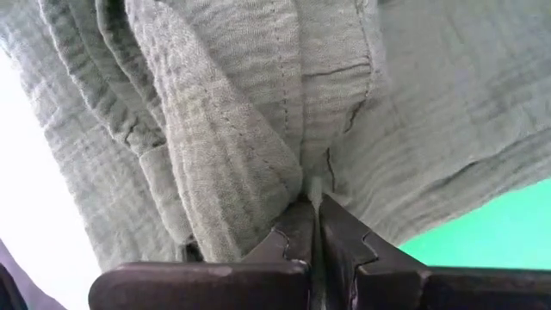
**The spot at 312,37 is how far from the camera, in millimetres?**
Somewhere near 110 mm.

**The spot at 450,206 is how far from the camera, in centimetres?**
13.2 cm or so.

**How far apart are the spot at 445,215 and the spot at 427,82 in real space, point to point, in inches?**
roughly 2.5 in

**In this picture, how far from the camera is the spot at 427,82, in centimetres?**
Looks like 13.0 cm.

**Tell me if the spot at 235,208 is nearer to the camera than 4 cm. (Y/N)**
N.

